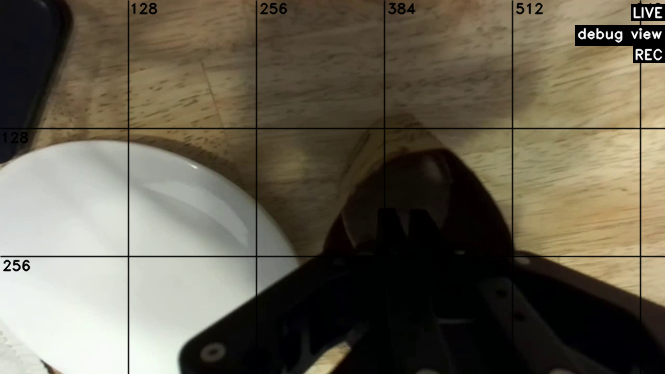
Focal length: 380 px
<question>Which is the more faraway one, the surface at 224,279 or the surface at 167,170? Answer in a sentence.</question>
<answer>Comparing the surface at 167,170 and the surface at 224,279, the more distant object is the surface at 224,279.</answer>
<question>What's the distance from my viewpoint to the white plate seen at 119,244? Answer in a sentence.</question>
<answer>From the lens, the white plate seen at 119,244 is about 7.7 inches away.</answer>
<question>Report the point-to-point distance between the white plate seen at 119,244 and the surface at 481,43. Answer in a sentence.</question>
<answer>Measured in 3D, the distance from the white plate seen at 119,244 to the surface at 481,43 is 7.7 inches.</answer>
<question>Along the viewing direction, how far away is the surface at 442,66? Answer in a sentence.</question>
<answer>The photo places the surface at 442,66 at a depth of 6.2 inches.</answer>
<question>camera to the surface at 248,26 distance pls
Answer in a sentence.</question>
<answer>The depth of the surface at 248,26 is 6.1 inches.</answer>
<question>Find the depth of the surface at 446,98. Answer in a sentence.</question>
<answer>The surface at 446,98 sits 6.5 inches from the camera.</answer>
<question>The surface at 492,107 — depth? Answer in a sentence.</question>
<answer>The range from the camera to the surface at 492,107 is 6.5 inches.</answer>
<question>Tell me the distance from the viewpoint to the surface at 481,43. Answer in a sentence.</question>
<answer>In camera coordinates, the surface at 481,43 has a depth of 6.1 inches.</answer>
